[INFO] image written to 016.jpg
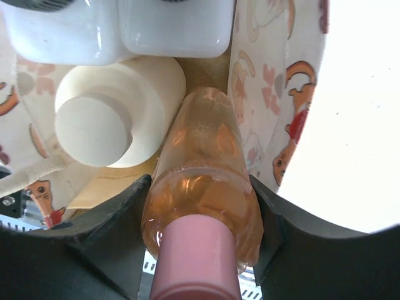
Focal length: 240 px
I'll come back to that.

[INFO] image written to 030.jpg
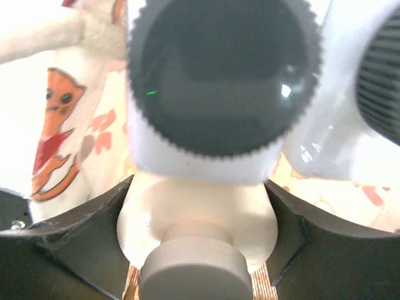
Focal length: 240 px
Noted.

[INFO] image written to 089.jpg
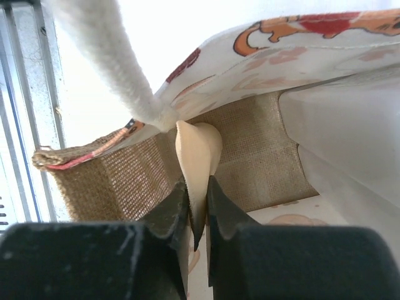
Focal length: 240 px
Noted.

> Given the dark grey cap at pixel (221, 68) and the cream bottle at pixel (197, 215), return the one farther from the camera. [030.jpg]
the cream bottle
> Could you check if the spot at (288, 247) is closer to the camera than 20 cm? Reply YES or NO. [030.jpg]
YES
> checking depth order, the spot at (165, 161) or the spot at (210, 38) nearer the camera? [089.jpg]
the spot at (210, 38)
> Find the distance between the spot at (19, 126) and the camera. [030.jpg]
about 24.4 cm
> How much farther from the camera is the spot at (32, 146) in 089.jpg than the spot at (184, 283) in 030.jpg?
19.0 cm
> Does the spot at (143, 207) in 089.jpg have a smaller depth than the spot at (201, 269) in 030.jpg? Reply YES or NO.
NO
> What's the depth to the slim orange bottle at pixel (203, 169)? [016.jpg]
about 10.6 cm
